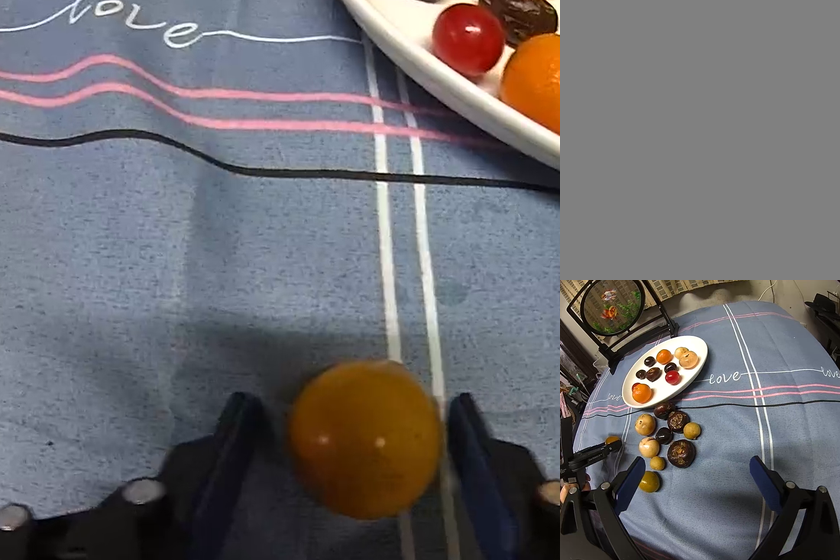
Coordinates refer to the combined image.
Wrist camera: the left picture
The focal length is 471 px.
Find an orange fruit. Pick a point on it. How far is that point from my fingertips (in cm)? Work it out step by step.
Where the fingertips would meet: at (348, 404), depth ≈ 13.1 cm
Orange fruit: at (364, 440), depth ≈ 9.7 cm
Forward = object depth - fingertip depth = 9.7 - 13.1 = -3.4 cm
Right of the fingertips ≈ 0.3 cm
Down from the fingertips ≈ -0.1 cm
Total distance = √(forward² + right² + down²) = √((-3.4)² + 0.3² + (-0.1)²) = 3.4 cm
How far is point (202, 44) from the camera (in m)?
0.17
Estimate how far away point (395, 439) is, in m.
0.10
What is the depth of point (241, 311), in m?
0.13
